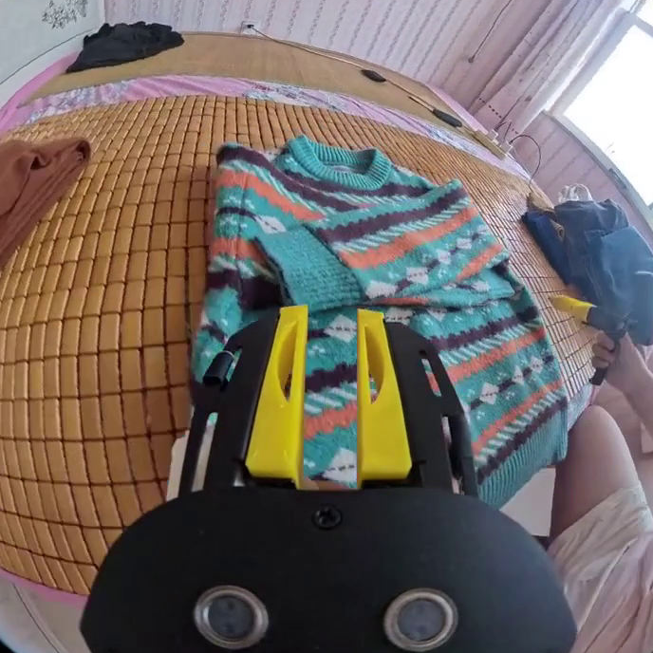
Find the depth of the point at [527, 150]. No need to be exact. Don't use digits. -> One hundred twenty centimetres.
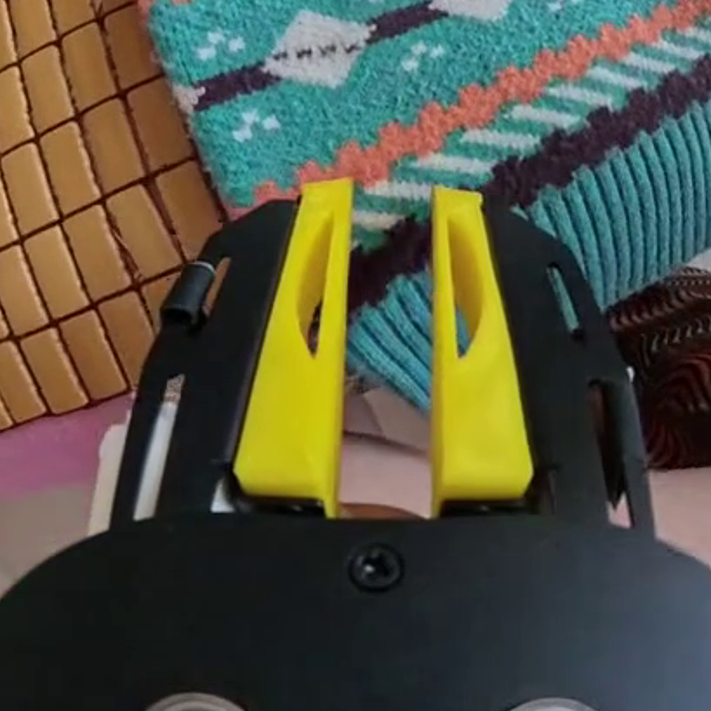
Find the depth of the point at [558, 145]. No need to be exact. Don't use digits. -> Seventeen centimetres.
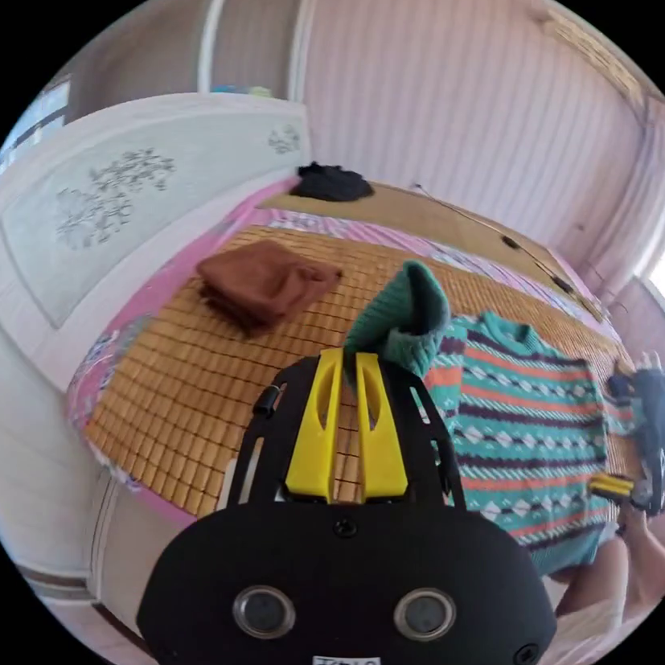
Find the depth of the point at [517, 522]. No need to be exact. Don't use digits. -> Twenty-one centimetres.
